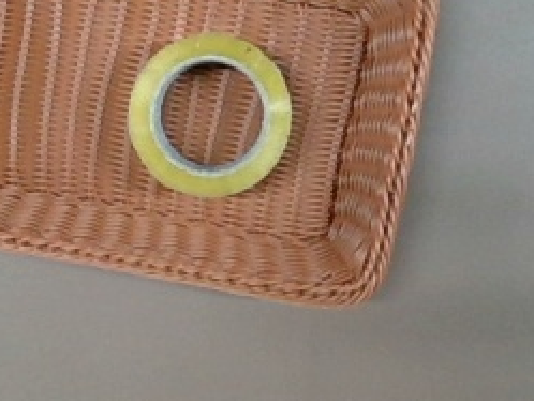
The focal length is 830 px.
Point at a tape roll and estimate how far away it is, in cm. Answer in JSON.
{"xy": [179, 172], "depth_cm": 60.6}
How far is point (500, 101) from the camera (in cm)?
62.2
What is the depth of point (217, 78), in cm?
62.3
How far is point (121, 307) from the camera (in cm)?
64.8
